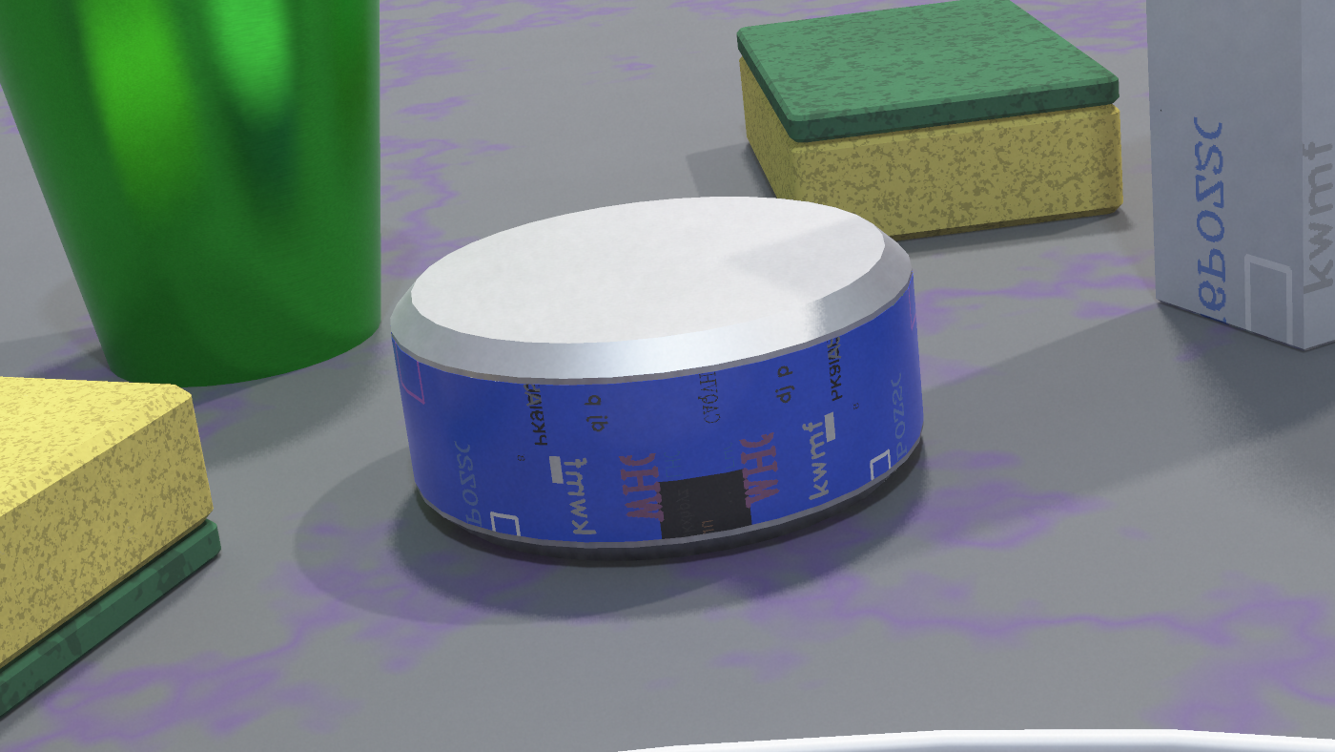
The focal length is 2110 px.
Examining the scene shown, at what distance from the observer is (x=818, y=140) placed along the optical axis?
1.478 feet

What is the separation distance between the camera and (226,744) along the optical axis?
0.278 metres

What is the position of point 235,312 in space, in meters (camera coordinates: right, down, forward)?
(-0.084, -0.012, 0.412)

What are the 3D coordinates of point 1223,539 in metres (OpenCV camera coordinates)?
(0.080, 0.023, 0.304)

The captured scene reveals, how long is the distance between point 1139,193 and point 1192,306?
0.282 ft

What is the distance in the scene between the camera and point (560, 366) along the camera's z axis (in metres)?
0.307

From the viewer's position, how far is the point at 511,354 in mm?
311

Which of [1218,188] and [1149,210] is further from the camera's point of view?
[1149,210]

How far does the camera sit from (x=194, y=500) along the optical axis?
1.083 feet

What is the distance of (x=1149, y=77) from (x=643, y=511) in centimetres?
14.2

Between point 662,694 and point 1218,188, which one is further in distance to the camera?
point 1218,188

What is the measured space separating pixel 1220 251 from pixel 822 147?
0.099 meters

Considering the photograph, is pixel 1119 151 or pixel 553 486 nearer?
pixel 553 486

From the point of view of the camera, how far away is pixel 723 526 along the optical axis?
313 millimetres

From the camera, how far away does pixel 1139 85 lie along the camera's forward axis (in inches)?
22.53

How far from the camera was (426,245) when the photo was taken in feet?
1.637

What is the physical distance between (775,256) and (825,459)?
3.9cm
